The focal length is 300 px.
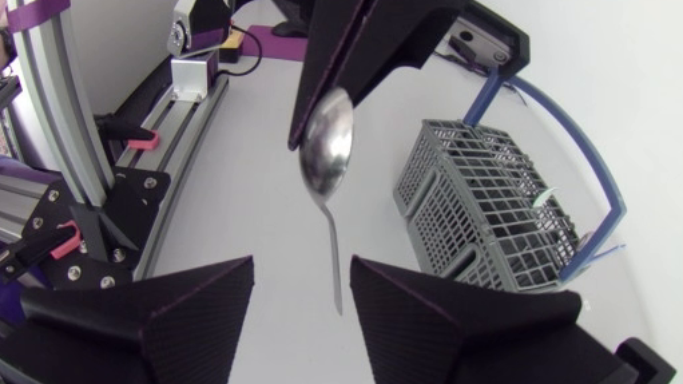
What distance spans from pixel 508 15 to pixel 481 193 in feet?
3.582

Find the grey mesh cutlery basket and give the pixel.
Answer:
(477, 213)

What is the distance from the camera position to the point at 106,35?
1083 millimetres

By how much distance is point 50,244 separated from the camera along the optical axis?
0.173m

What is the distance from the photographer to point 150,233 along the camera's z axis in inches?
9.61

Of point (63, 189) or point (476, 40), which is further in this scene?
point (63, 189)

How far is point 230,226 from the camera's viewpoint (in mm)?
320

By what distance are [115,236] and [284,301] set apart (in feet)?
0.553

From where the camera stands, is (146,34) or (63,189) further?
(146,34)

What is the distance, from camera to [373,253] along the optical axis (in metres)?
0.341

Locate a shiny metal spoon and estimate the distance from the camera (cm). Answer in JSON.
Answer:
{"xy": [328, 146], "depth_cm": 9.0}

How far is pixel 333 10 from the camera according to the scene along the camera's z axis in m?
0.093

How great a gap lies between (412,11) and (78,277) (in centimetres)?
30.3

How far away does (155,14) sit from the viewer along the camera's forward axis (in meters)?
1.405

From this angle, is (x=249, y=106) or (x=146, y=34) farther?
(x=146, y=34)

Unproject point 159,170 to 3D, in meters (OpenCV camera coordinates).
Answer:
(-0.208, -0.024, 0.305)

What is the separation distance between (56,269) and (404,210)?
0.390 meters

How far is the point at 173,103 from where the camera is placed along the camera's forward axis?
39.3 cm

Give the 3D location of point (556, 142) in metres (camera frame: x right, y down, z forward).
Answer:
(0.656, -0.141, 0.743)
